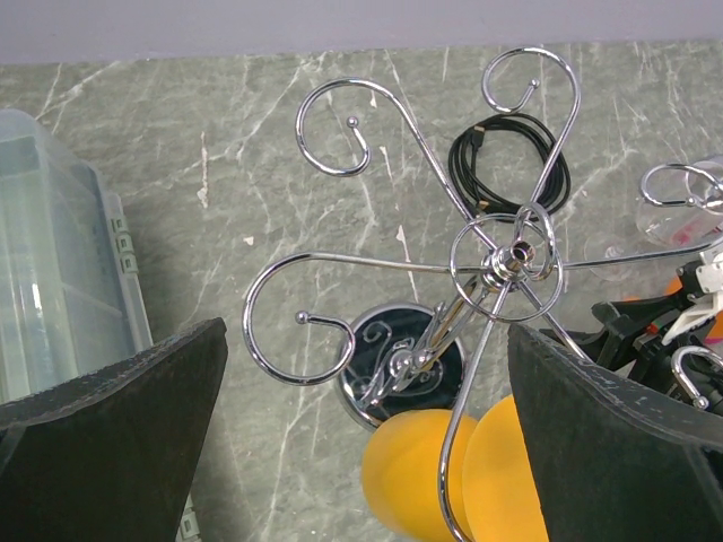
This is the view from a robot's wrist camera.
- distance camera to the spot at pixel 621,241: 0.62 meters
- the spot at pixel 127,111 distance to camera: 0.61 meters
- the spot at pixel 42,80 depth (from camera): 0.62 meters
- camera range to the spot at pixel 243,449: 0.49 meters
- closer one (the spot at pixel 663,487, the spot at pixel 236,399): The spot at pixel 663,487
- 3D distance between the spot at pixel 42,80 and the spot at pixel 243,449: 0.51 meters
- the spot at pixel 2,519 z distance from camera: 0.07 meters
